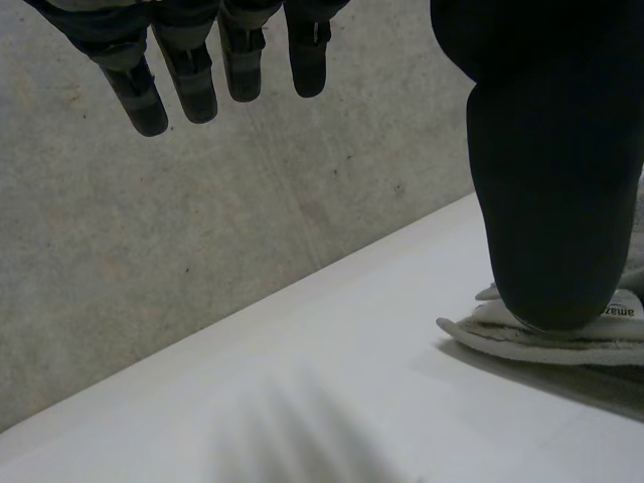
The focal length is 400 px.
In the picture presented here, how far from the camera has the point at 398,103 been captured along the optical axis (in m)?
0.772

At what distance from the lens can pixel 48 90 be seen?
569mm

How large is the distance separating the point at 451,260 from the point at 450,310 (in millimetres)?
140

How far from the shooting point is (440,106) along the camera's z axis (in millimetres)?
806

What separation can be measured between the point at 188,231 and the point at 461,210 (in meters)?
0.485

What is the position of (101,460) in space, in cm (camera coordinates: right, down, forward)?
(-20.2, 19.6, 35.6)

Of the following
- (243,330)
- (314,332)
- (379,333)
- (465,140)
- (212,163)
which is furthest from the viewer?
(465,140)

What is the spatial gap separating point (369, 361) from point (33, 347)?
1.714 ft

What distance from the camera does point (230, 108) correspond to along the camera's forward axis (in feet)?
2.167

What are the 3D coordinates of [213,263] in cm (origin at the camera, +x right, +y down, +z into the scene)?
(-18.2, 3.1, 66.0)

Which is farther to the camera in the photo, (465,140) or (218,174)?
(465,140)

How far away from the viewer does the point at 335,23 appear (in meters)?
0.721

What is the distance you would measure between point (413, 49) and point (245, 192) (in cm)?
44.4

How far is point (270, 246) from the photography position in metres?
0.692

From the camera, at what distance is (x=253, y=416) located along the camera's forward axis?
0.328 m

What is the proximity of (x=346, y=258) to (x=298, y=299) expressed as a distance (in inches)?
6.26

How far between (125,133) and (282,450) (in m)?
0.536

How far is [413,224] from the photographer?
0.769 m

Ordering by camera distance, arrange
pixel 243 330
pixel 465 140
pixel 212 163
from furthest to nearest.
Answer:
pixel 465 140, pixel 212 163, pixel 243 330

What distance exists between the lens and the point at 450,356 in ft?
0.998

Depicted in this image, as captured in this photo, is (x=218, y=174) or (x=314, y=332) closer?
(x=314, y=332)

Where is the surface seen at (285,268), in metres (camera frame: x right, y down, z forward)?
(-0.067, 0.041, 0.703)

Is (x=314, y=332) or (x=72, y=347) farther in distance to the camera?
(x=72, y=347)
